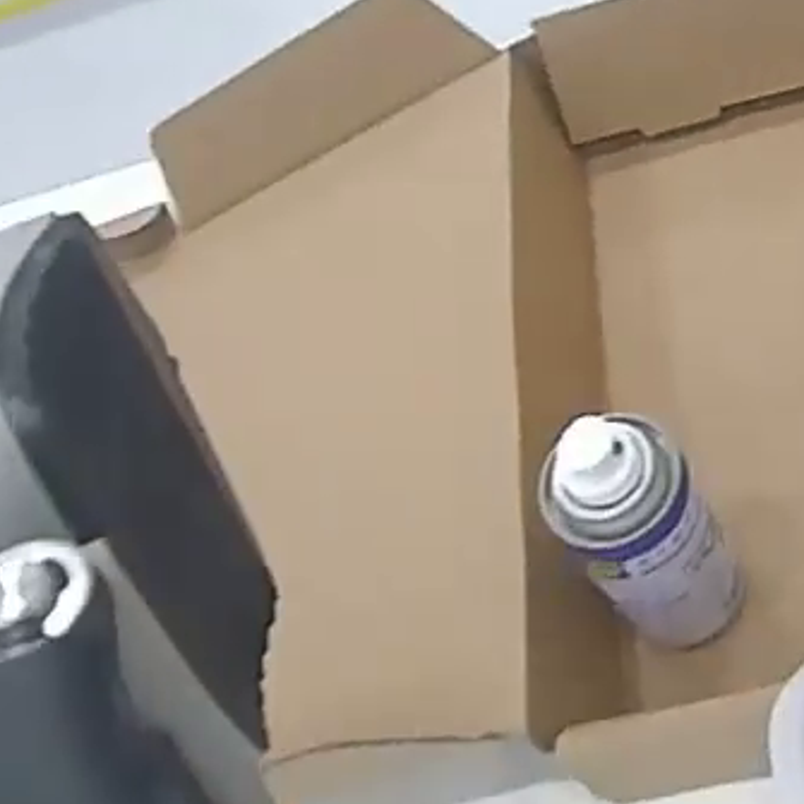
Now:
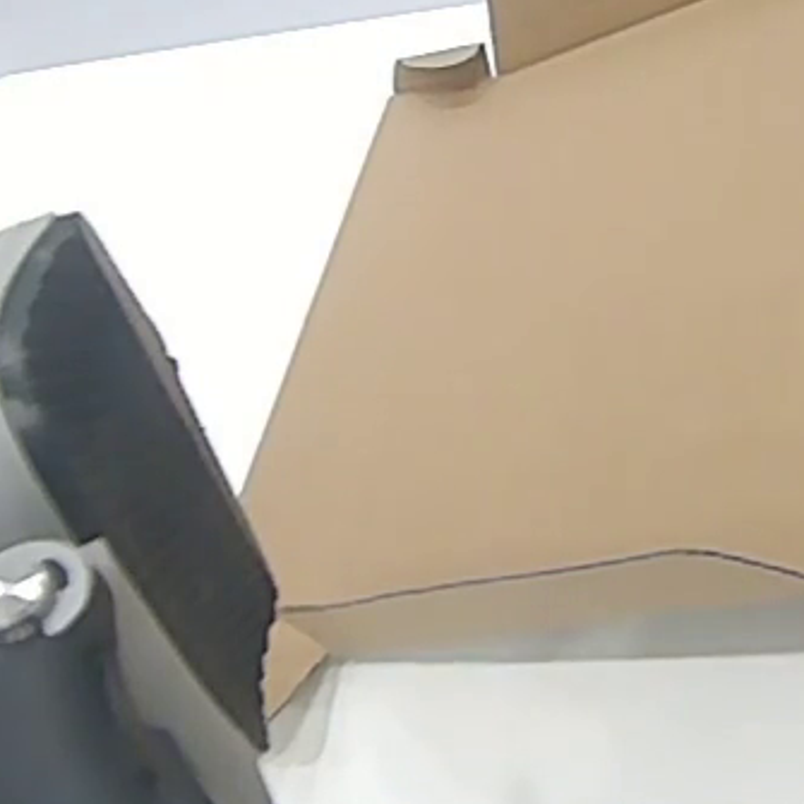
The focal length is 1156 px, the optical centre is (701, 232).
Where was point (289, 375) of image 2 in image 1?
out of view
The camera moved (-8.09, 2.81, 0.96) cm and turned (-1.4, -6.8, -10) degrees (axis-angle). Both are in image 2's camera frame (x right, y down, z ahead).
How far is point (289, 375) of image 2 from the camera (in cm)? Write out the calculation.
In image 1: out of view, so can't triangulate
Estimated depth ≈ 50.6 cm
